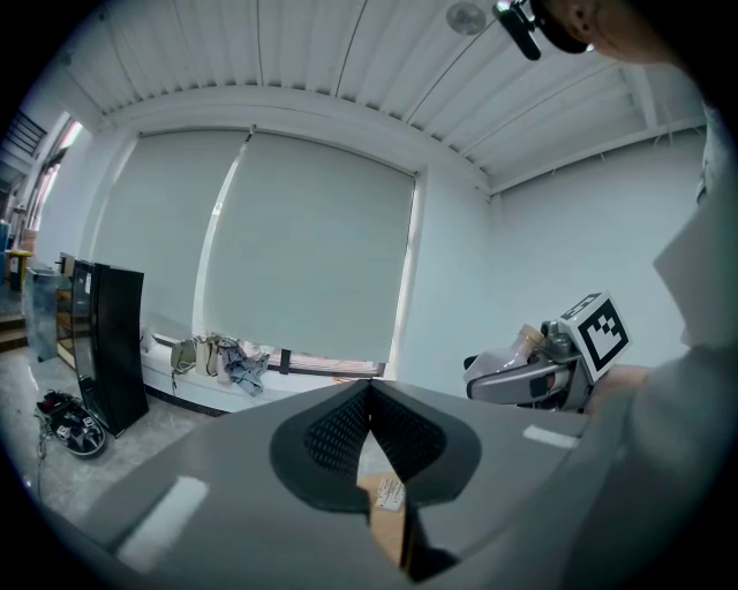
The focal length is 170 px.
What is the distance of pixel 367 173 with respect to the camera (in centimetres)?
151.7

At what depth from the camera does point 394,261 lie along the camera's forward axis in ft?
5.24

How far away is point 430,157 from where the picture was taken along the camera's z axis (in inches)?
57.99

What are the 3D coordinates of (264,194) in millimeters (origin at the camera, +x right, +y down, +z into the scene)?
(-890, -856, 1261)

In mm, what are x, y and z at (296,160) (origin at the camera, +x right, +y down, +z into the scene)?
(-656, -1231, 1325)

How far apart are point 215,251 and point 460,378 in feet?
8.66

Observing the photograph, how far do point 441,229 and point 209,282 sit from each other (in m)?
2.13

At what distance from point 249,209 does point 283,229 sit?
0.37 meters

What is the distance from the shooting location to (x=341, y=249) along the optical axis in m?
1.46

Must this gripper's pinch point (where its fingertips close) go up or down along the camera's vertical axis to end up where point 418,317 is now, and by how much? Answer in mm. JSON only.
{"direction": "down", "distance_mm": 162}

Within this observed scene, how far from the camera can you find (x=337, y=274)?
144.8 cm

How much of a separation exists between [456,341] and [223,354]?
1.97m

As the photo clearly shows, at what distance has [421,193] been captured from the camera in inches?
62.16

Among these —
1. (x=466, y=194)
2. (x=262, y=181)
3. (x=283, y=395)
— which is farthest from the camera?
(x=466, y=194)

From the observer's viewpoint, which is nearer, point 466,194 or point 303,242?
point 303,242

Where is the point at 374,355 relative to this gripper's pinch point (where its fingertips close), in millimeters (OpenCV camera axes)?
(53, 526, 1437)

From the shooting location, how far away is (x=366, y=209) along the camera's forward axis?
4.976ft

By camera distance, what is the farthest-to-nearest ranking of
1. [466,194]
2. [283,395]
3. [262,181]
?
1. [466,194]
2. [262,181]
3. [283,395]

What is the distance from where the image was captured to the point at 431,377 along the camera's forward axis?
151.5 centimetres

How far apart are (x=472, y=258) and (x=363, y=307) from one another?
1264 mm

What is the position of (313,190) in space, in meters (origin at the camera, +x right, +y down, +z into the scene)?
(-0.482, -0.906, 1.377)

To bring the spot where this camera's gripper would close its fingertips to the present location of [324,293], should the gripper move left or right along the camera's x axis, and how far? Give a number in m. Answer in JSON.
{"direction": "left", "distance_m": 0.364}

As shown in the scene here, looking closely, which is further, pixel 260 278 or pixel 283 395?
pixel 260 278

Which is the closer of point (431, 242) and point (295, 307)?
point (295, 307)

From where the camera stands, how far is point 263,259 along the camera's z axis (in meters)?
1.28

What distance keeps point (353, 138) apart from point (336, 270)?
1.32 meters

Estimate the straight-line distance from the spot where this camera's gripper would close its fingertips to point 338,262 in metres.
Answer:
1.40
